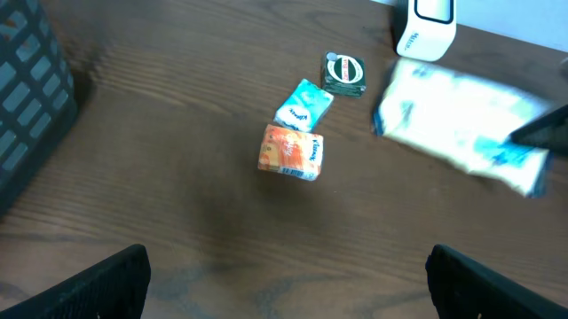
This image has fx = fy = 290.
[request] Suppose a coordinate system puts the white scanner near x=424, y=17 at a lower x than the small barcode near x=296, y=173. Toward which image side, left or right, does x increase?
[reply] Left.
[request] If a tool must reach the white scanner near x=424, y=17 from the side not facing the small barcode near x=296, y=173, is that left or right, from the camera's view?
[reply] Right.
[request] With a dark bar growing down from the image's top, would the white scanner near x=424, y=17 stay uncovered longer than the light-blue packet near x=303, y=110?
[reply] No.
